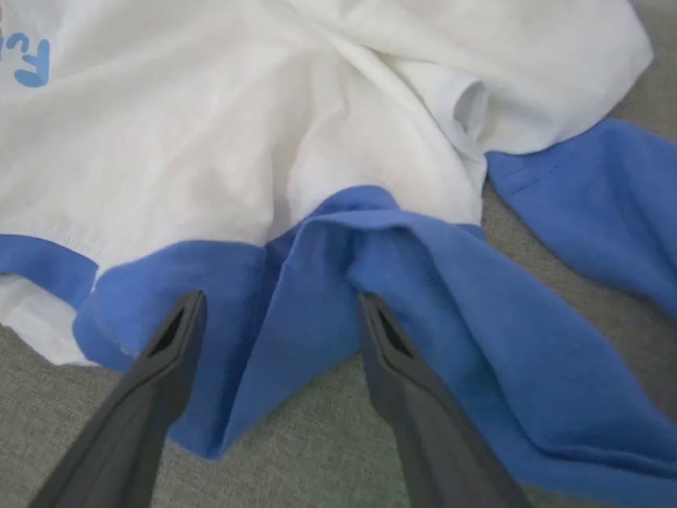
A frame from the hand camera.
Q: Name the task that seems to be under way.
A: Handling or folding clothes
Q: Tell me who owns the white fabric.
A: I can't tell from the photo who owns it.
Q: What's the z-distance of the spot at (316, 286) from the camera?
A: 115 mm
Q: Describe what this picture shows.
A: Two dark gripper fingers reach toward crumpled white and blue fabric lying on a grey-brown surface.
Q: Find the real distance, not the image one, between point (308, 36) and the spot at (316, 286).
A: 121 mm
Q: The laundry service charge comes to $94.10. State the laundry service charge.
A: $94.10
